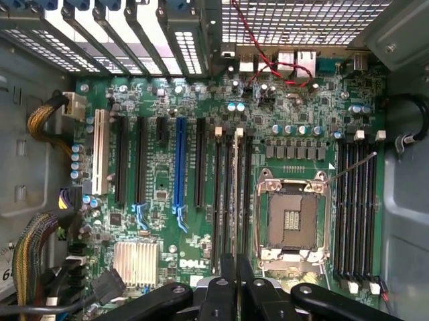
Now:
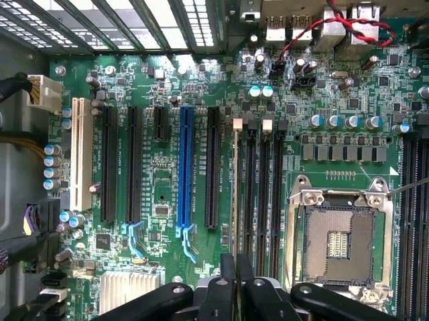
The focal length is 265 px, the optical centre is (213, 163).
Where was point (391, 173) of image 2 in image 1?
[329, 167]
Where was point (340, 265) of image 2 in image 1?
[293, 235]
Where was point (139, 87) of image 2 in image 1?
[145, 102]
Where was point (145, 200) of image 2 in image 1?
[149, 187]
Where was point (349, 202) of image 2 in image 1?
[299, 189]
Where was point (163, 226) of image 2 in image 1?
[162, 207]
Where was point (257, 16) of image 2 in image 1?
[233, 54]
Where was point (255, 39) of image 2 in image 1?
[232, 69]
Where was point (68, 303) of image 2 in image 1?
[87, 267]
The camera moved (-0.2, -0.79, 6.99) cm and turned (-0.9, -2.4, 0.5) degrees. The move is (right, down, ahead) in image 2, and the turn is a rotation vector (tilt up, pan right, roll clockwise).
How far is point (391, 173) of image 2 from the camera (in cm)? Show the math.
Match in image 1: (329, 167)
Lens distortion: small
Corrected for the turn = (329, 167) rotated by (0.9, 2.4, -0.5) degrees = (342, 162)
Disparity in x = 342 − 391 = -49 px
Pixels from centre = 342 − 213 = 129 px
Depth = (focal length × move right − pixels from centre × move ahead) / disparity = (265 × (-0.2) − 129 × 6.99) / (-49) = (-53 − 901.71) / (-49) = -954.71 / (-49) = 19.5 cm
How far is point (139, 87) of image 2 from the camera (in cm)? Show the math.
Match in image 1: (145, 102)
Lens distortion: small
Corrected for the turn = (145, 102) rotated by (0.9, 2.4, -0.5) degrees = (156, 99)
Disparity in x = 156 − 139 = 17 px
Pixels from centre = 156 − 213 = -57 px
Depth = (focal length × move right − pixels from centre × move ahead) / disparity = (265 × (-0.2) − (-57) × 6.99) / 17 = (-53 − (-398.43)) / 17 = 345.43 / 17 = 20.3 cm
